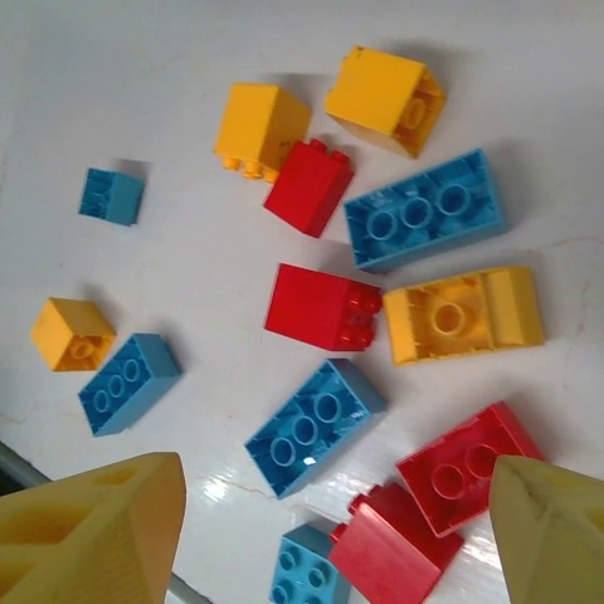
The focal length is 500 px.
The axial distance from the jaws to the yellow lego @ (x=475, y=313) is 4.2 in.
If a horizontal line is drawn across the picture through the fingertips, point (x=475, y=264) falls above it.
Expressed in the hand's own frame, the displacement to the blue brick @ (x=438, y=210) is 1.7 in right, 0.5 in up and 5.3 in forward.
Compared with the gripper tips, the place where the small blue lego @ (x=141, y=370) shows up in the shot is higher.
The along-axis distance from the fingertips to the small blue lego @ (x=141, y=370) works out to 6.5 in.
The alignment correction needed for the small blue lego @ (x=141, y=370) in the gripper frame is 4.4 in left and 3.5 in down.
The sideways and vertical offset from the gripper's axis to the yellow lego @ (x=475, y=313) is 2.2 in right and 0.8 in down.
